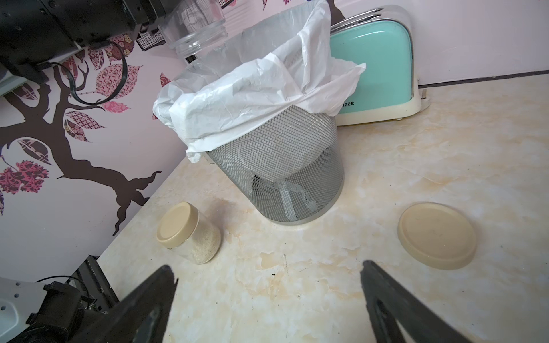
[request] For alignment with the mint toaster, what lateral step should the arm take? (in cm) Tell me briefly.
[reply] It comes to 18.9 centimeters to the right.
[request] Tool tip moves 19 centimeters along its heading. Still short of the mint toaster afterwards? Yes or no?
[reply] yes
[request] What translation, sideways and vertical only, points the jaws at the white bag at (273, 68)? (in cm) Tell me briefly.
[reply] Adjust 0.4 centimeters to the right and 8.3 centimeters up.
[request] Check whether the jar at (187, 233) sits less than 10 centimeters away from the jaw tips. Yes or no?
[reply] no
[request] Left or right of the gripper: the beige lid at (437, 237)? Tell me briefly.
[reply] I'm going with right.
[request] The beige lid at (437, 237) is how far from the camera? (in cm) Tell me briefly.
[reply] About 26.6 centimeters from the camera.
